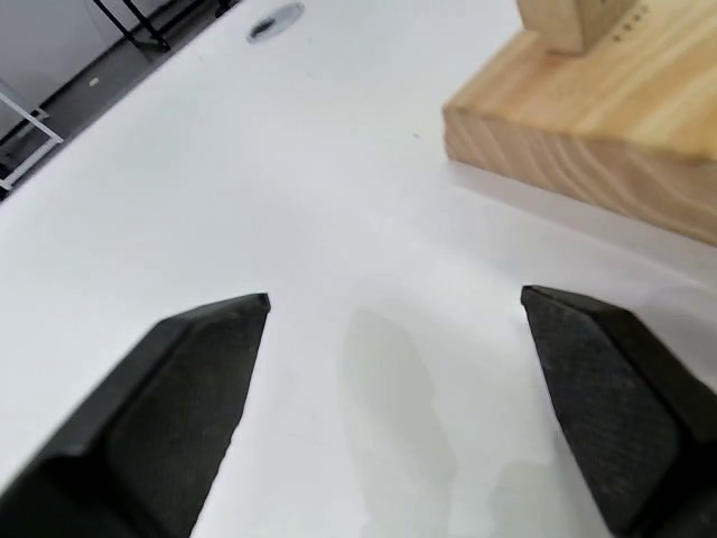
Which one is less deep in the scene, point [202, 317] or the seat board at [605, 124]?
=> point [202, 317]
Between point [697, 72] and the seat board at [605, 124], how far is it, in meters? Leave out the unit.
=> 0.033
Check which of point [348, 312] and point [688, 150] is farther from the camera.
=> point [348, 312]
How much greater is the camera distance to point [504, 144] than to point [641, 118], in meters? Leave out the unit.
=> 0.031
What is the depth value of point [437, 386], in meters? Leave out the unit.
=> 0.108
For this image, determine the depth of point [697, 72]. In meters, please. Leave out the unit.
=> 0.101
